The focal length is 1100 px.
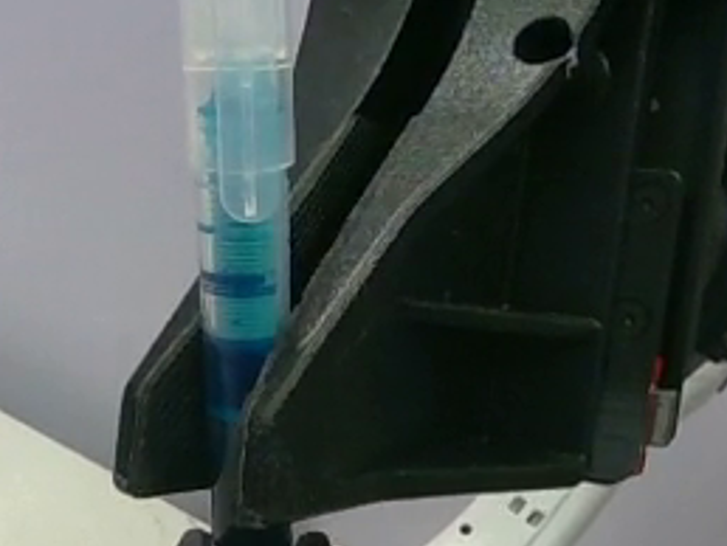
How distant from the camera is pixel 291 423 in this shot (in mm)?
119

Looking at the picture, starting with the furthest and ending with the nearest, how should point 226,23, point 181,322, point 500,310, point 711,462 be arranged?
point 711,462
point 500,310
point 181,322
point 226,23

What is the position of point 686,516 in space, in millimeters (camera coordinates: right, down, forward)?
(234, 177, 790)

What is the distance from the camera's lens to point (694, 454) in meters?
0.78

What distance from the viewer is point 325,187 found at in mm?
157

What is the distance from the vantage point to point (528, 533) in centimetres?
50.4

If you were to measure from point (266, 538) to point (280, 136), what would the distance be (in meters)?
0.04

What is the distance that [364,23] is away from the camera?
6.66 inches

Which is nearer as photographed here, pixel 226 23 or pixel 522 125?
pixel 226 23

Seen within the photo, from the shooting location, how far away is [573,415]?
16.6 centimetres

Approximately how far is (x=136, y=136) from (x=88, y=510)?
0.26 metres

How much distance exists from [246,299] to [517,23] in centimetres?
6.0

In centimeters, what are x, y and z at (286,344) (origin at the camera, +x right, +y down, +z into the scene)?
(-0.9, 0.8, 12.2)

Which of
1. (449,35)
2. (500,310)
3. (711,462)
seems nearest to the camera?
(500,310)

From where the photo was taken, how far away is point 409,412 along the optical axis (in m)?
0.14

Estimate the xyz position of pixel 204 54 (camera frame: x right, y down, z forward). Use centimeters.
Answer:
(-1.6, -2.1, 11.2)

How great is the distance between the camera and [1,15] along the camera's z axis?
0.77m

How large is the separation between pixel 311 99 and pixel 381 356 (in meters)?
0.05

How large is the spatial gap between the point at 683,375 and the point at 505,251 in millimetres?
40

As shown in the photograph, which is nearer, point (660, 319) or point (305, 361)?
point (305, 361)

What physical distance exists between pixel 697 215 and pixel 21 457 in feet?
2.11

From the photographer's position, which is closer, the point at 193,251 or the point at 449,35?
the point at 449,35

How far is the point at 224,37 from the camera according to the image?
0.366 ft
